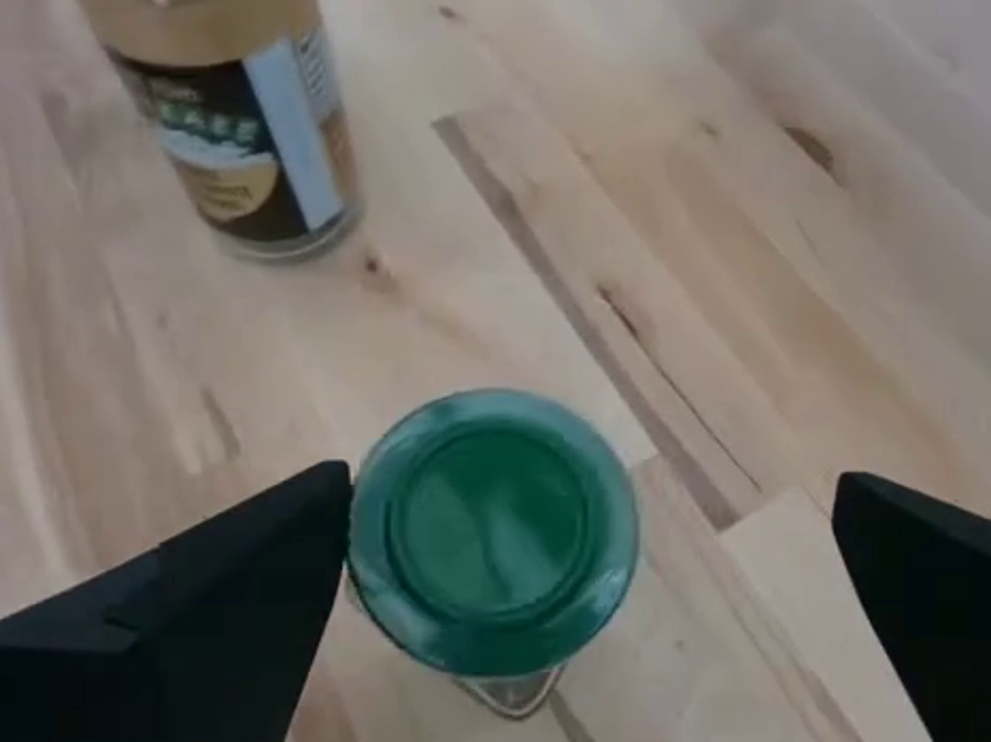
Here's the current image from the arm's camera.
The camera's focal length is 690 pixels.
The estimated width of the green lid is 4.4 centimeters.
